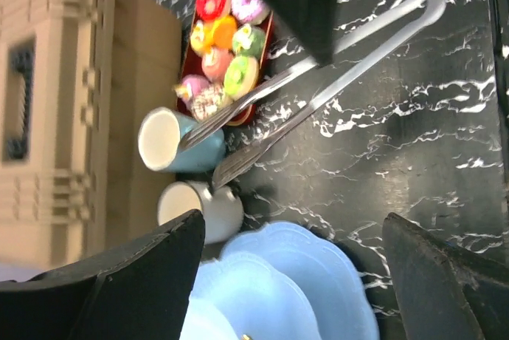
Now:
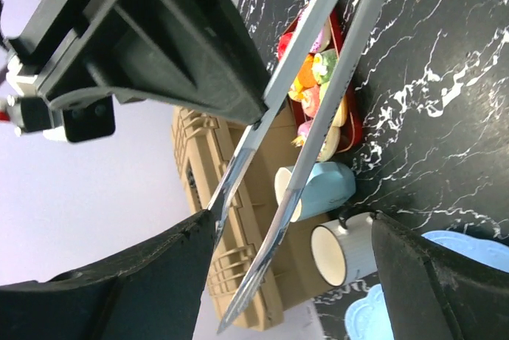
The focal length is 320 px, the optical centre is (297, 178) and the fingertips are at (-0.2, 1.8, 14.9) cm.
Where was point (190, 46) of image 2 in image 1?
out of view
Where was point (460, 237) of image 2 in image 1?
[306, 233]
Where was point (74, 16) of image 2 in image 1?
out of view
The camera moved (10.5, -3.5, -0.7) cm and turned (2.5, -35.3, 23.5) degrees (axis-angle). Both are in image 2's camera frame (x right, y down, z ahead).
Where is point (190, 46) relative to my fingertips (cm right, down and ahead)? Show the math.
Same point in image 1: out of view, so can't triangulate
Depth by eye ≈ 14.6 cm
Right of the camera = (x - centre x) × depth / focal length = (190 - 297) × 14.6 / 320 = -4.9 cm
Down from the camera = (y - centre y) × depth / focal length = (46 - 178) × 14.6 / 320 = -6.0 cm
From the fingertips = (right, down, depth) - fingertips = (-4.9, -6.0, 14.6) - (-0.2, 1.8, 14.9) = (-4.7, -7.8, -0.3) cm
Would the fingertips close on that exact spot? no
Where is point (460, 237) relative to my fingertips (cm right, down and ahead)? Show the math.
Same point in image 1: (306, 233)
Lens distortion: small
Without the rotation = (306, 233) rotated by (-2.5, 35.3, -23.5) degrees = (567, 205)
Disparity in x = 567 - 460 = 107 px
Pixels from centre = 567 - 297 = 270 px
Depth = (focal length × move right - pixels from centre × move ahead) / disparity = (320 × 10.5 - 270 × (-0.7)) / 107 = (3360 - (-189)) / 107 = 3549 / 107 = 33.2 cm
Right of the camera ≈ 17.1 cm
Down from the camera ≈ 6.2 cm
From the fingertips = (right, down, depth) - fingertips = (17.1, 6.2, 33.2) - (-0.2, 1.8, 14.9) = (17.3, 4.4, 18.3) cm
Would the fingertips close on that exact spot? no
